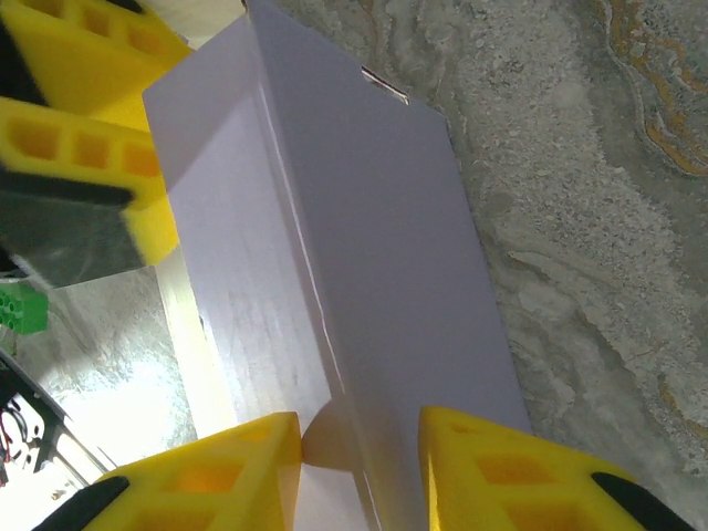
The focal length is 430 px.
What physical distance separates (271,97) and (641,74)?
16.6 cm

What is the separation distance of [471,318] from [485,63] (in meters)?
0.121

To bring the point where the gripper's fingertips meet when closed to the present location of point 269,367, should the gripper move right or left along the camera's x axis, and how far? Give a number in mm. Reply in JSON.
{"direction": "left", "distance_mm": 20}

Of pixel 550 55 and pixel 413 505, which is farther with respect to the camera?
pixel 550 55

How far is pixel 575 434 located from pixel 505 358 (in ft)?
0.165

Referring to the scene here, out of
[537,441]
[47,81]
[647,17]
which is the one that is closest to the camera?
[537,441]

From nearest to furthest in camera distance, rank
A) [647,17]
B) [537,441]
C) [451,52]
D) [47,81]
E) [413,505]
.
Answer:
[537,441]
[413,505]
[47,81]
[647,17]
[451,52]

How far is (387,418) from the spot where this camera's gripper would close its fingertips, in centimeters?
0.7

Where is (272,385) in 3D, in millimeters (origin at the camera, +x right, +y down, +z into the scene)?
(-18, 26, 95)

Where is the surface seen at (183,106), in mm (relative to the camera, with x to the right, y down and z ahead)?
(-41, -38, 101)

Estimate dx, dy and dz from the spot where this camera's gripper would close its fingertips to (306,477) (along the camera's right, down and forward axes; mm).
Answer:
(-12, 11, 0)

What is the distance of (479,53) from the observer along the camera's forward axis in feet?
0.663

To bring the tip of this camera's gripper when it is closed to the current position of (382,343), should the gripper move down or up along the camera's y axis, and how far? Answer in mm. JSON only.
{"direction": "up", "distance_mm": 17}

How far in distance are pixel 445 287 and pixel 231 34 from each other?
0.100 metres

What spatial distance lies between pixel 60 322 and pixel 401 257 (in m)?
0.366

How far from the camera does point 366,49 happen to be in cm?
22.6

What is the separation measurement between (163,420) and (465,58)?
316 millimetres

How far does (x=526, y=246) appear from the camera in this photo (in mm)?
201

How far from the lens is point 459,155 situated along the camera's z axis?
211 millimetres

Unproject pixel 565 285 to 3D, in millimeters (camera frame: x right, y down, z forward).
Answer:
(96, 9, 196)

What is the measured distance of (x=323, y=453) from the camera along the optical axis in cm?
9.1

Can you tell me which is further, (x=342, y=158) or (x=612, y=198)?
(x=612, y=198)

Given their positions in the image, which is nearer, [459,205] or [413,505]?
[413,505]

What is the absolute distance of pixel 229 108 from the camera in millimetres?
94

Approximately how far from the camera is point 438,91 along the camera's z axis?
0.212 m

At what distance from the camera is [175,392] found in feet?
1.032

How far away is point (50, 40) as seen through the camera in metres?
0.116
